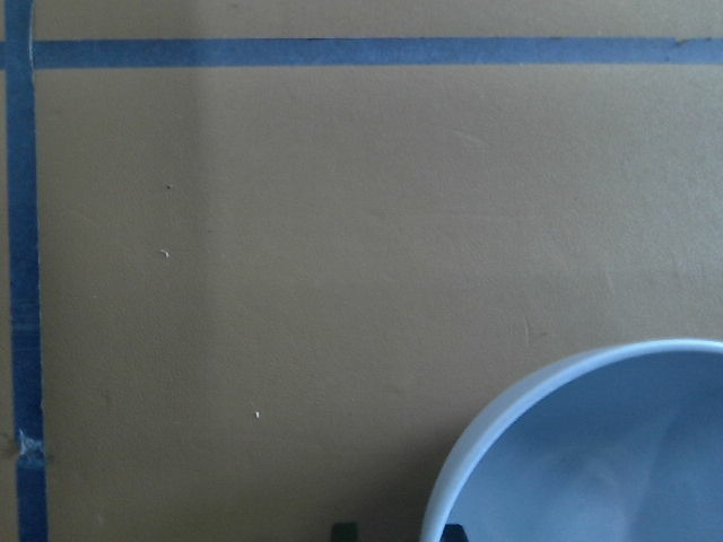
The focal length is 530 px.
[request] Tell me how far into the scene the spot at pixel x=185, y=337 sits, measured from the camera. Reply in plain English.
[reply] Roughly 7.1 inches.
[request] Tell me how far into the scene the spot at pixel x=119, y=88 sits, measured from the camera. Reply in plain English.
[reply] Roughly 7.1 inches.
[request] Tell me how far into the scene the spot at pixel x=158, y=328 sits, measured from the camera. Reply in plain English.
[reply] Roughly 7.1 inches.
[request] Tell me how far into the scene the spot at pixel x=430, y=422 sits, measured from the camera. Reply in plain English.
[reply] Roughly 7.3 inches.
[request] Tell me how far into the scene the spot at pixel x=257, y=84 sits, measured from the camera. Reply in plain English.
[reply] Roughly 7.2 inches.
